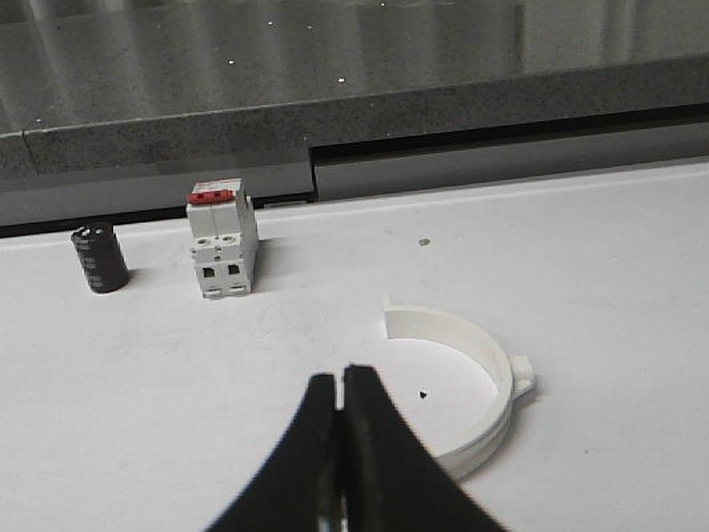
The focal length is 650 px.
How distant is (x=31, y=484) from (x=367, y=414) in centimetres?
31.5

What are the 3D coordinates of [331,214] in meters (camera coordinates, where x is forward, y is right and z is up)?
(0.567, -0.020, 0.045)

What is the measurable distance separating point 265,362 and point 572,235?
0.249m

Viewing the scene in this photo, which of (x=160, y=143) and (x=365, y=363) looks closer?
(x=365, y=363)

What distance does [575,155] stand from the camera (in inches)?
22.84

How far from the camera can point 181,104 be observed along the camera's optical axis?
55.7cm

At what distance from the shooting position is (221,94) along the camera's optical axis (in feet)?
1.879

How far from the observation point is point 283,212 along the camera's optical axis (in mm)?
579

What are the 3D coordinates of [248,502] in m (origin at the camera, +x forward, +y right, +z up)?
(0.075, -0.012, -0.027)

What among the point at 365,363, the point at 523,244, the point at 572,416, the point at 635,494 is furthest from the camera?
the point at 523,244

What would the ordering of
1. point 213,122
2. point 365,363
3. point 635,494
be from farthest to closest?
point 213,122
point 365,363
point 635,494

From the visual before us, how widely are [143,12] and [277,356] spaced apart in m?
0.798

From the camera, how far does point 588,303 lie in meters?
0.425

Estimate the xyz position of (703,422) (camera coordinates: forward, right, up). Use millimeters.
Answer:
(335, 172, -77)

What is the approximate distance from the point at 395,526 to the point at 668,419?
313mm

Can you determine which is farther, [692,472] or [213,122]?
[213,122]

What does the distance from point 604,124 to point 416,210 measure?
183 mm

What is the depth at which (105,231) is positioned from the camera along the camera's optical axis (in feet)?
1.580

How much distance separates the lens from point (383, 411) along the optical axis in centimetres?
9.7

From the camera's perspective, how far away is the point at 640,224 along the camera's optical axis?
1.641ft

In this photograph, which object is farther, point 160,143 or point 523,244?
point 160,143

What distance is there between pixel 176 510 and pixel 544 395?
0.198 metres

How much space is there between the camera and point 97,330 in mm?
458
